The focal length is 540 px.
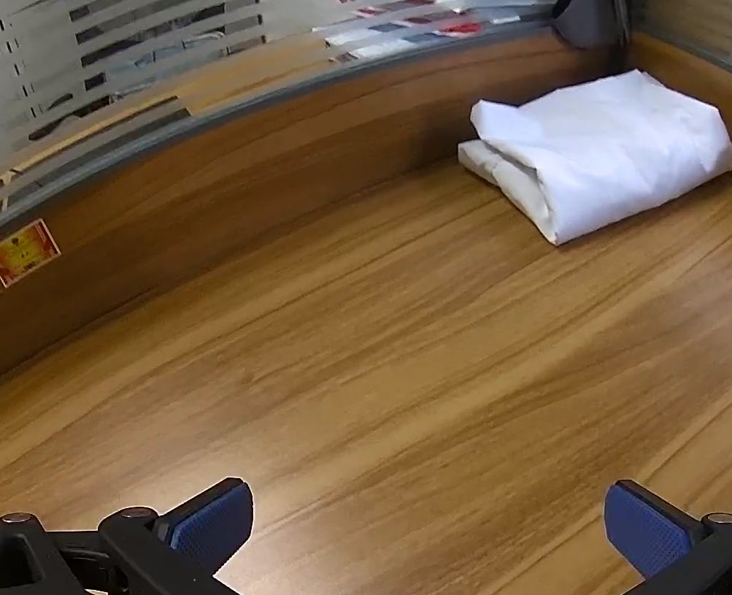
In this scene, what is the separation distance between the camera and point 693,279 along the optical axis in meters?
0.385

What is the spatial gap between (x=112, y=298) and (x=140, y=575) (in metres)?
0.423

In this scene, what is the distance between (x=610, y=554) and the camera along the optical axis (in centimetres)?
25.1

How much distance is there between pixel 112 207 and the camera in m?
0.405

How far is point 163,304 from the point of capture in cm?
43.9

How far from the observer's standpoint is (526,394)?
334 millimetres

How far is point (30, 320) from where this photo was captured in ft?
1.358

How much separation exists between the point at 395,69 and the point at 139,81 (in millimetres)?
216

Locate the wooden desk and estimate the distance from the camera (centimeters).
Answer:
(402, 369), 36.2 centimeters

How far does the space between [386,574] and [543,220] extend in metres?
0.311

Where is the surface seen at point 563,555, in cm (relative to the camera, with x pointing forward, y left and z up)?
(25.7, -10.4, -13.9)

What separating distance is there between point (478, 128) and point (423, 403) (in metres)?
0.283

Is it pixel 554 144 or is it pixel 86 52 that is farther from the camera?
pixel 554 144

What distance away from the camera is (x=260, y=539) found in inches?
11.16

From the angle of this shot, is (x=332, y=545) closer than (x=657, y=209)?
Yes

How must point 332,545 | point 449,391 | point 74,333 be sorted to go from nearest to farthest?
point 332,545
point 449,391
point 74,333

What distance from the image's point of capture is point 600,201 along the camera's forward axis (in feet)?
1.415

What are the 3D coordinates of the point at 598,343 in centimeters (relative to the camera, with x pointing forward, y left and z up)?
(35.5, -16.1, -3.1)

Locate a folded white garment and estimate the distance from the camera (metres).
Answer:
(599, 157), 0.447 metres
